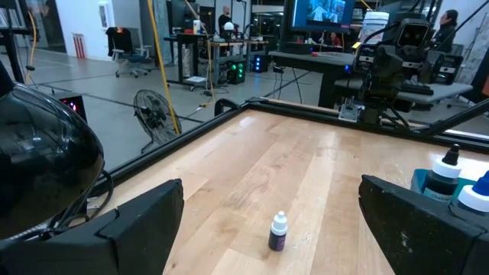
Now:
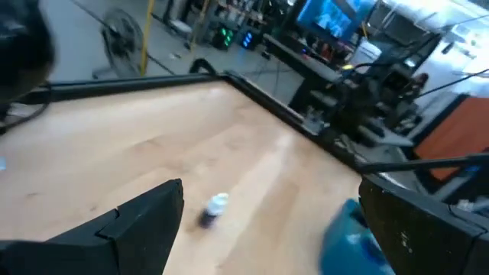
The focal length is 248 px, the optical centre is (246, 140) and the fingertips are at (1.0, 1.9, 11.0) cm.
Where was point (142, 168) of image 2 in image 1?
[203, 215]
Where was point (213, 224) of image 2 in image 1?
[285, 243]
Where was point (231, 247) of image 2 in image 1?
[310, 261]
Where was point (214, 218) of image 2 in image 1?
[284, 238]
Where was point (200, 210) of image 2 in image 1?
[269, 234]
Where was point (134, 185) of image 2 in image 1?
[200, 232]
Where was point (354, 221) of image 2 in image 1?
[430, 192]
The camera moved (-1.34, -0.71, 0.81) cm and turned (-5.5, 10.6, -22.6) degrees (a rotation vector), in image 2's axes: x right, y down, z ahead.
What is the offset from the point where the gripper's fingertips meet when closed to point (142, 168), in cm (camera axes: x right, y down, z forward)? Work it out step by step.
Match in image 1: (203, 215)
Lens distortion: small
Corrected for the turn = (203, 215) rotated by (5.5, -10.6, 22.6) degrees = (134, 162)
Disparity in x = 134 - 142 = -8 px, too small to triangulate
Depth by eye ~ 29.9 cm
Right of the camera = (x - centre x) * depth / focal length = (142 - 246) * 29.9 / 248 = -12.5 cm
Down from the camera = (y - centre y) * depth / focal length = (168 - 140) * 29.9 / 248 = 3.4 cm
From the fingertips = (right, down, depth) - fingertips = (-12.5, 3.4, 29.9) - (1.0, 1.9, 11.0) = (-13.5, 1.5, 18.9) cm
Between the fingers? no
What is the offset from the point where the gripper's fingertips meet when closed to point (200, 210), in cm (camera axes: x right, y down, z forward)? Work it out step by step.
Match in image 1: (269, 234)
Lens distortion: small
Corrected for the turn = (269, 234) rotated by (5.5, -10.6, 22.6) degrees = (191, 202)
Disparity in x = 191 - 200 = -9 px, too small to triangulate
Depth by eye ~ 29.6 cm
Right of the camera = (x - centre x) * depth / focal length = (200 - 246) * 29.6 / 248 = -5.5 cm
Down from the camera = (y - centre y) * depth / focal length = (210 - 140) * 29.6 / 248 = 8.4 cm
From the fingertips = (right, down, depth) - fingertips = (-5.5, 8.4, 29.6) - (1.0, 1.9, 11.0) = (-6.5, 6.5, 18.6) cm
Between the fingers? no
